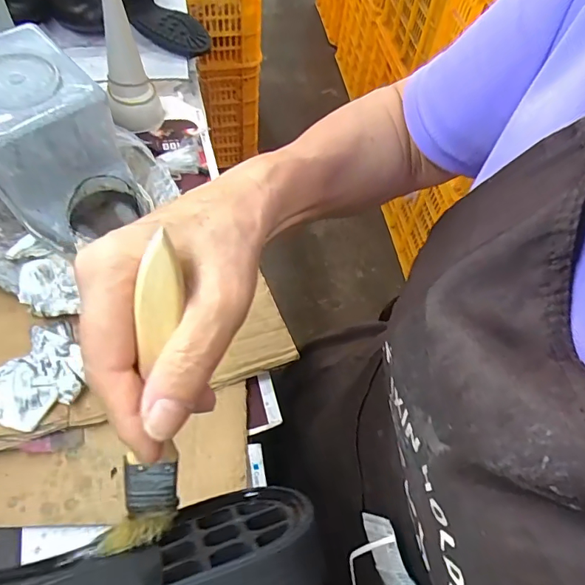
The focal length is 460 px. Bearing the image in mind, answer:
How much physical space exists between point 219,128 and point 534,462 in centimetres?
153.6

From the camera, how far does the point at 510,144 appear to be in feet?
0.786

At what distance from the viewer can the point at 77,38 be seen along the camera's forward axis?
2.186ft

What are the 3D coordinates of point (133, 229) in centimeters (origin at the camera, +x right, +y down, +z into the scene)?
(-6.2, -2.4, 17.7)

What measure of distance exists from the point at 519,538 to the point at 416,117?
0.830 feet

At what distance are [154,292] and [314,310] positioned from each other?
1.218 meters

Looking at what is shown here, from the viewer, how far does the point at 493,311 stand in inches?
7.74

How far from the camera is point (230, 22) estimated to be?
125.4 centimetres

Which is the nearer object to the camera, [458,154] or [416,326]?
[416,326]

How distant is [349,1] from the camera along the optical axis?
182.6 cm

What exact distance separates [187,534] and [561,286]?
0.612ft

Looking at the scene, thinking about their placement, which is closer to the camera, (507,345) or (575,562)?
(575,562)

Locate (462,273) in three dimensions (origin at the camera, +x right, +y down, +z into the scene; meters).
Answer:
(0.073, -0.008, 0.203)

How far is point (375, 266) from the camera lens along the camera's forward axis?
149.5 centimetres

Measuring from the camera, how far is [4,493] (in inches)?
12.62

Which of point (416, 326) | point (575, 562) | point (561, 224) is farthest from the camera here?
point (416, 326)

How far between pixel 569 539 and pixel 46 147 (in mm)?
406

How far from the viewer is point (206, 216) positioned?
18.8 cm

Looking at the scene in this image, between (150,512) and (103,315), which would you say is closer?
(103,315)

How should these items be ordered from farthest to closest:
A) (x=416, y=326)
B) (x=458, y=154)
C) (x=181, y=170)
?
(x=181, y=170) > (x=458, y=154) > (x=416, y=326)

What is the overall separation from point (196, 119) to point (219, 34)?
0.832 metres

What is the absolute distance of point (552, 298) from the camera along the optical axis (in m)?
0.188

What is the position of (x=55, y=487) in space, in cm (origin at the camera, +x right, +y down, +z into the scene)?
(-17.1, 14.0, 32.6)
